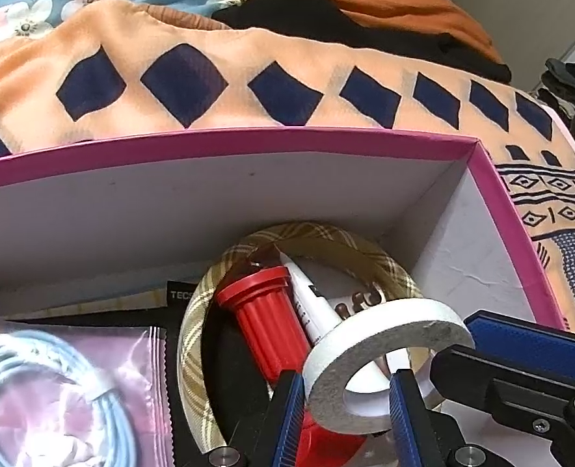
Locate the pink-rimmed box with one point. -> <218, 141>
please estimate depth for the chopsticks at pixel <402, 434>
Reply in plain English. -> I don't see any chopsticks in this image.
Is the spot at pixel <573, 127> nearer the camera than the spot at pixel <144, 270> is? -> No
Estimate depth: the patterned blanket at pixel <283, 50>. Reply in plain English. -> Looks like 33.0 centimetres.
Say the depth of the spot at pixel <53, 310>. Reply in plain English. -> Estimated at 17.2 centimetres.
